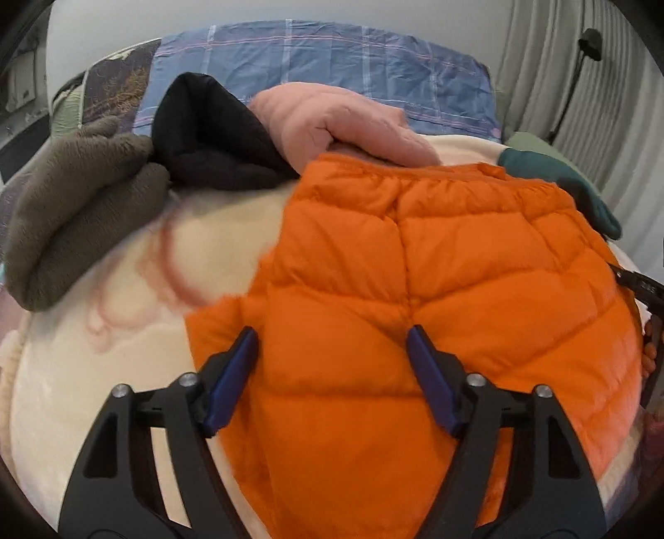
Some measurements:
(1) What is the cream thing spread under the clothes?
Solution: A blanket
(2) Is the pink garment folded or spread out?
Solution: The pink garment is folded.
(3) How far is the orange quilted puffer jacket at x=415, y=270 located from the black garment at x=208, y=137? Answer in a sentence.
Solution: The segment joining the orange quilted puffer jacket at x=415, y=270 and the black garment at x=208, y=137 has a length of 24.4 cm.
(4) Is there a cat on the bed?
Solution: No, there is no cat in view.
